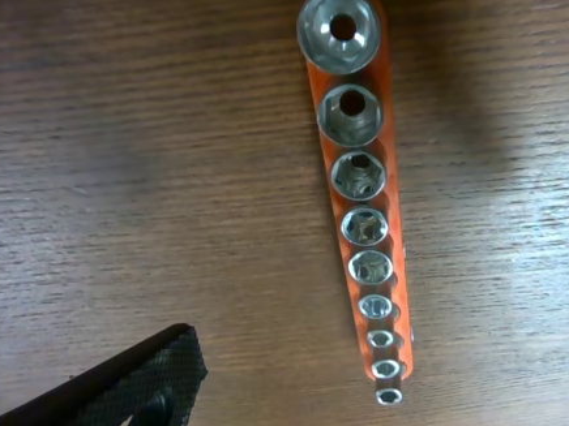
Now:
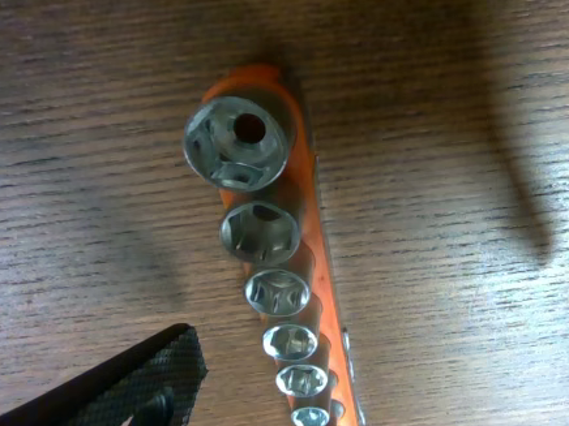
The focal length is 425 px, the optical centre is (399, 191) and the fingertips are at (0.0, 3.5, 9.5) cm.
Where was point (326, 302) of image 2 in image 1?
[393, 202]
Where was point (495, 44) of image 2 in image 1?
out of view
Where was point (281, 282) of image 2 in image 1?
[357, 175]
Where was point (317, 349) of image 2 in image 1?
[387, 237]
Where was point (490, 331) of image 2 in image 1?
[533, 249]
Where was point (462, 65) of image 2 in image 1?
out of view
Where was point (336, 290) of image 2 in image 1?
[397, 200]
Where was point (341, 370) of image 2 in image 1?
[400, 274]
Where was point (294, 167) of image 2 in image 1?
[376, 66]
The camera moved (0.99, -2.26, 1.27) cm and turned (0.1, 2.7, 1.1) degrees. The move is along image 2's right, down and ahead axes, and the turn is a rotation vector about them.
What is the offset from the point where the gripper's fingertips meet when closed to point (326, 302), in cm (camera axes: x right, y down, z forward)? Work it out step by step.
Match in image 1: (393, 202)
Lens distortion: small
Without the rotation = (393, 202) rotated by (-0.1, -2.7, -1.1) degrees = (373, 203)
Shift in y = 203 − 302 = -99 px
Pixels from centre = 203 − 191 = 12 px
Depth = (focal length × move down − pixels from centre × move ahead) / shift = (425 × (-2.26) − 12 × 1.27) / (-99) = (-960.5 − 15.24) / (-99) = -975.74 / (-99) = 9.9 cm
Right of the camera = (x − centre x) × depth / focal length = (326 − 399) × 9.9 / 425 = -1.7 cm
Down from the camera = (y − centre y) × depth / focal length = (302 − 191) × 9.9 / 425 = 2.6 cm
Offset = (right, down, depth) − fingertips = (-1.7, 2.6, 9.9) − (0.0, 3.5, 9.5) = (-1.7, -0.9, 0.4) cm
Between the fingers? maybe
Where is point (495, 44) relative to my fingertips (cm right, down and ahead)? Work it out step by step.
Match in image 1: out of view, so can't triangulate
Depth ≈ 8.3 cm
Right of the camera = (x − centre x) × depth / focal length = (495 − 399) × 8.3 / 425 = 1.9 cm
Down from the camera = (y − centre y) × depth / focal length = (44 − 191) × 8.3 / 425 = -2.9 cm
Offset = (right, down, depth) − fingertips = (1.9, -2.9, 8.3) − (0.0, 3.5, 9.5) = (1.9, -6.4, -1.2) cm
Between the fingers? no
